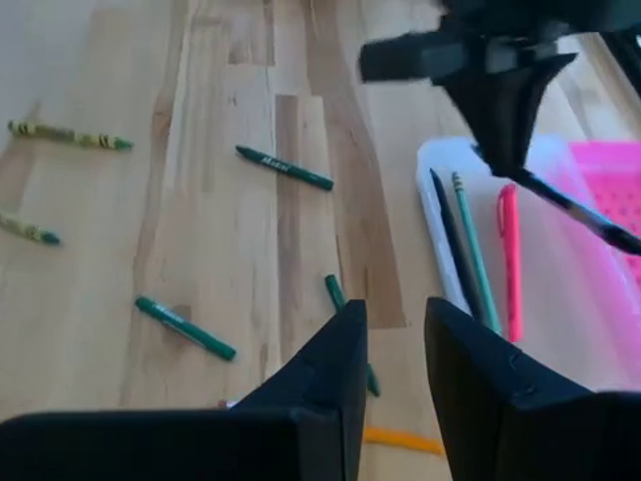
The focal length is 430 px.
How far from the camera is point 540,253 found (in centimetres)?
34.0

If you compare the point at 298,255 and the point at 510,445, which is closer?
the point at 510,445

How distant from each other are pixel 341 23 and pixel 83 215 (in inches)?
12.88

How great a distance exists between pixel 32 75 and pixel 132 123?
0.337 feet

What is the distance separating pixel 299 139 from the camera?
38.0cm

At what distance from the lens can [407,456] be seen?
0.852 ft

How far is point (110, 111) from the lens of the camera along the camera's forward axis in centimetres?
37.6

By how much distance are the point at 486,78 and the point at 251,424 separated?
0.254 m

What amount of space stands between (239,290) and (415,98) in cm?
25.8

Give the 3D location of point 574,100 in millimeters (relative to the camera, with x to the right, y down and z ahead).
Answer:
(274, -151, 448)

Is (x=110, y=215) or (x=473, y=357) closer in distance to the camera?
(x=473, y=357)

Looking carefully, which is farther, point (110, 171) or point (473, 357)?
point (110, 171)

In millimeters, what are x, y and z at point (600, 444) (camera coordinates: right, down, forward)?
(26, 19, 37)

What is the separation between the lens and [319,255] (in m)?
0.324

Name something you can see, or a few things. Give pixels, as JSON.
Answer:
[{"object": "pen", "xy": [584, 213]}]

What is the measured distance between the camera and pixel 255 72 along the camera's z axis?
41.7cm

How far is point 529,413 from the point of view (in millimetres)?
52

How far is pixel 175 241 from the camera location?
319 millimetres
